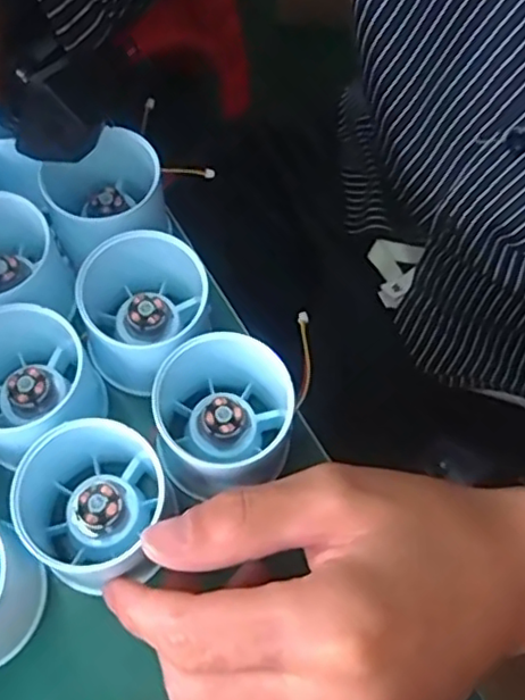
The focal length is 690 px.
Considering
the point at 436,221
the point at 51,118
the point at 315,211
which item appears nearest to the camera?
the point at 51,118

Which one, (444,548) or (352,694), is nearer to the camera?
(352,694)

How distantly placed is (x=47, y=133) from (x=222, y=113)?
2.841ft

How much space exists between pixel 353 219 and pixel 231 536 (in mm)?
346

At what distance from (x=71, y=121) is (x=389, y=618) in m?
0.200

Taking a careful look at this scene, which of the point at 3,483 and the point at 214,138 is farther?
the point at 214,138

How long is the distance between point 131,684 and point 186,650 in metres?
0.071

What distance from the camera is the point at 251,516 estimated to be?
0.714 ft

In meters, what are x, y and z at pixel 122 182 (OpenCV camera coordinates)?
(-0.068, -0.081, 0.324)

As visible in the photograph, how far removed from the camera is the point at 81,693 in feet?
0.834

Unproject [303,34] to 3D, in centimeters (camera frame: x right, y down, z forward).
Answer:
(9.0, -68.8, 146.4)

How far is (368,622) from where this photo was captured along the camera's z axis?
0.193 m

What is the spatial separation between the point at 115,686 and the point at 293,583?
98mm

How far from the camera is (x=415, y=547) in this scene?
217 mm

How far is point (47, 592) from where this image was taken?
264 millimetres

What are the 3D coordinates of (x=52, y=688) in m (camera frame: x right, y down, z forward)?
(-0.076, 0.122, 0.253)

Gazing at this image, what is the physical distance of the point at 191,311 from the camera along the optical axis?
0.988 ft

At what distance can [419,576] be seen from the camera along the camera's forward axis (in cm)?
21.0

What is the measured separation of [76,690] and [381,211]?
0.367 metres

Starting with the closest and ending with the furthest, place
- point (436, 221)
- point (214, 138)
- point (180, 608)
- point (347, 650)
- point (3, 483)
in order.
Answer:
point (347, 650)
point (180, 608)
point (3, 483)
point (436, 221)
point (214, 138)

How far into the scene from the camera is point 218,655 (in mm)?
198

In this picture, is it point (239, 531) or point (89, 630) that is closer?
point (239, 531)

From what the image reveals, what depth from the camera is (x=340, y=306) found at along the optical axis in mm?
507
